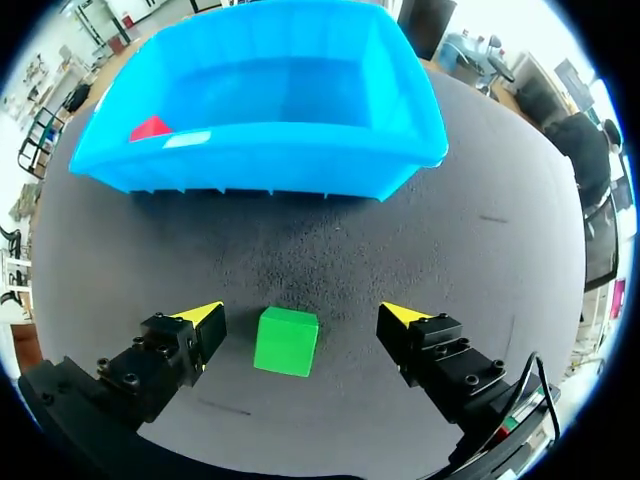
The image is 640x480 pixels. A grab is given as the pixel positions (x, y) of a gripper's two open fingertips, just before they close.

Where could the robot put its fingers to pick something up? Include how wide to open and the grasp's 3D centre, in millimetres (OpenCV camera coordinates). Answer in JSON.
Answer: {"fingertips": [[247, 327], [332, 341]], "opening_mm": 52, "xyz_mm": [-12, 60, 114]}

